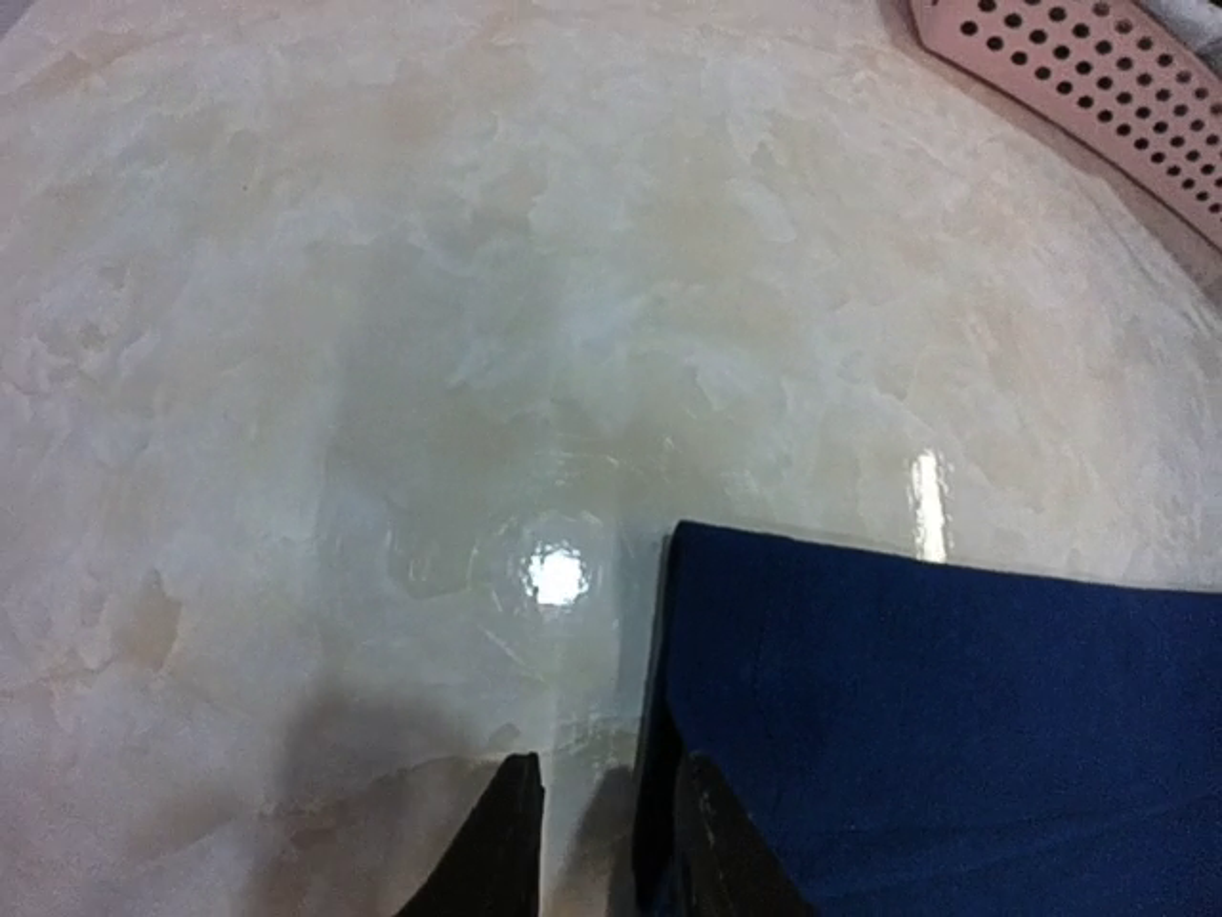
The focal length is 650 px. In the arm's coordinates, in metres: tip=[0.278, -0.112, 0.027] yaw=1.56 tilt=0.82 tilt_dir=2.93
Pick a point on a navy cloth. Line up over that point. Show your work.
Navy cloth: at (944, 740)
Going straight down, the gripper lands at: (581, 766)
Gap right in the picture ≈ 0.086 m
Gap up in the picture ≈ -0.002 m
Picture right, in the arm's axes = (cos(yaw), sin(yaw)) = (cos(1.56), sin(1.56)) = (0.011, 1.000)
Picture up, in the arm's axes = (-sin(yaw), cos(yaw)) = (-1.000, 0.011)
Move = gap right × picture right + gap up × picture up = 0.086 × (0.011, 1.000) + (-0.002) × (-1.000, 0.011) = (0.003, 0.086) m
New position = tip + move = (0.278, -0.112) + (0.003, 0.086) = (0.281, -0.026) m
Length of the move = √(0.003² + 0.086²) = 0.086 m
Lined up before moving (within 0.02 m)? 0.086 ≥ 0.02, so no
